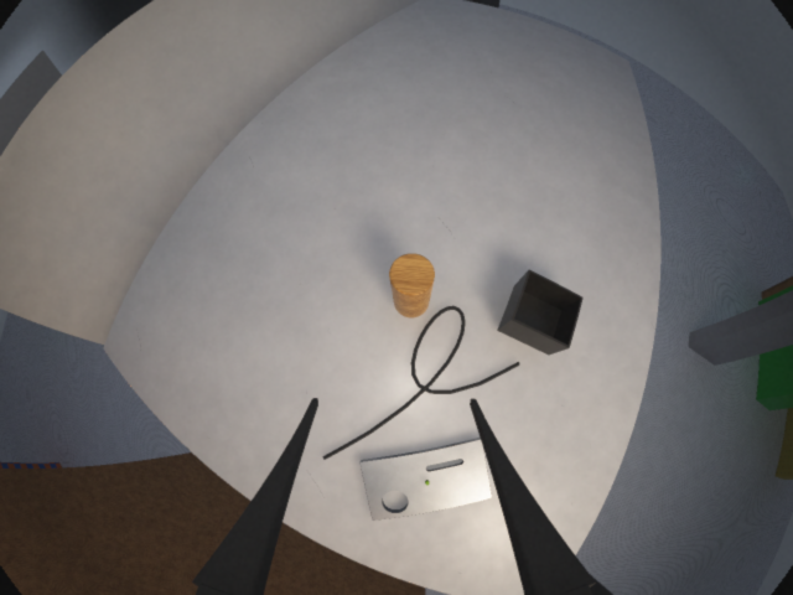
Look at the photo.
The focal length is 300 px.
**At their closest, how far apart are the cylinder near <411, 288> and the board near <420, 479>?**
About 14cm

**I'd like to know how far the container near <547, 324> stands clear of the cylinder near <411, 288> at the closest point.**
About 8cm

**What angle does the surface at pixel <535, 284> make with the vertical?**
About 0°

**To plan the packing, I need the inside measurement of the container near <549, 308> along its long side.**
About 6cm

